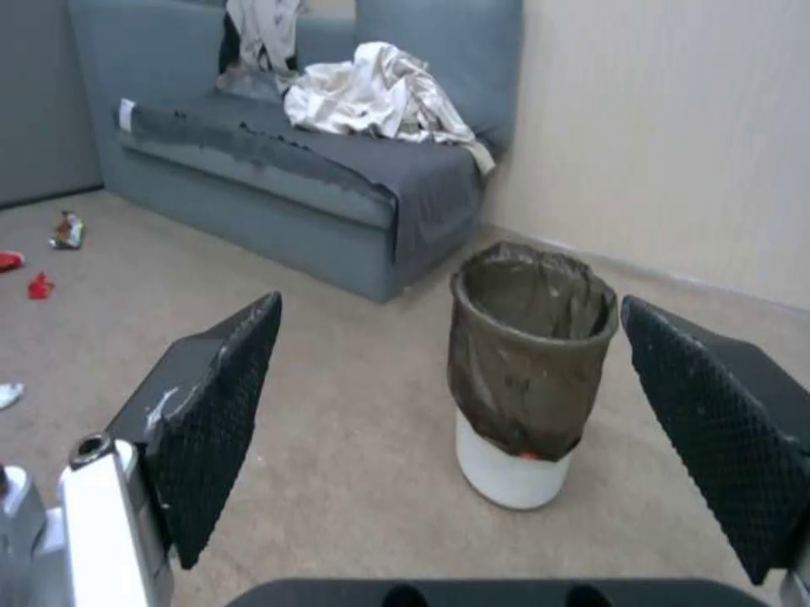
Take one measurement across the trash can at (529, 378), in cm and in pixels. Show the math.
True size ≈ 21.5 cm
Endpoints: (449, 353), (594, 399)
Size in pixels = sqrt((594 - 449)^2 + (399 - 353)^2) = 152 px
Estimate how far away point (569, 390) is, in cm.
56.9
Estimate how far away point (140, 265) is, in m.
1.162
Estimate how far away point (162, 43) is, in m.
1.609
